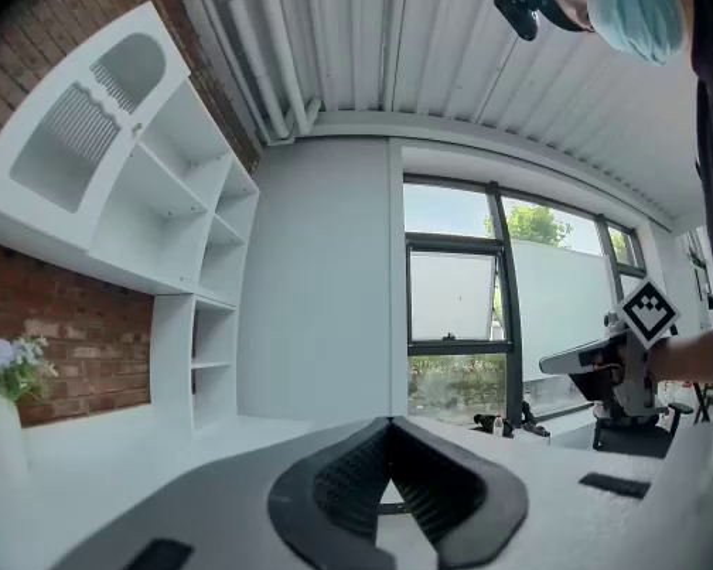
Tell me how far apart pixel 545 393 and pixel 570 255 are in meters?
1.52

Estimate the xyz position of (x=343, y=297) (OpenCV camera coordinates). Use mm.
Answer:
(-84, 78, 1325)

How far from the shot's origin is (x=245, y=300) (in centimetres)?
136.7

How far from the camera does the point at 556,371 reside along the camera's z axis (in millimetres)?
198

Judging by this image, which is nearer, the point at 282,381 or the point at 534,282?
the point at 282,381

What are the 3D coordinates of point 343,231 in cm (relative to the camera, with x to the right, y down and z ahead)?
(-9.4, -36.5, 145.3)

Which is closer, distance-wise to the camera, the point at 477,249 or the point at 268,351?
the point at 268,351

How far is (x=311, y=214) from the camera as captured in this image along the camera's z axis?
1508 millimetres

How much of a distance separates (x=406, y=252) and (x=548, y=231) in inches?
65.30

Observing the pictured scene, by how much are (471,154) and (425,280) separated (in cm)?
122.5

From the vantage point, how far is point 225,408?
85.6 centimetres

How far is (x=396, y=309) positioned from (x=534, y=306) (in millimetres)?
1360

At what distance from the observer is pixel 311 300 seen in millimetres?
1333

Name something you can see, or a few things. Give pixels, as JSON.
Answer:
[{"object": "ceiling", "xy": [355, 38]}]

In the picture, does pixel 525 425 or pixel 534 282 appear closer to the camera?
pixel 525 425

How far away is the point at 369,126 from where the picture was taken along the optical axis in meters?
1.59

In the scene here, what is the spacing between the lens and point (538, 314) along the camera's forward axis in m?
1.50

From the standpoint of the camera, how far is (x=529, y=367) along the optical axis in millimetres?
1382
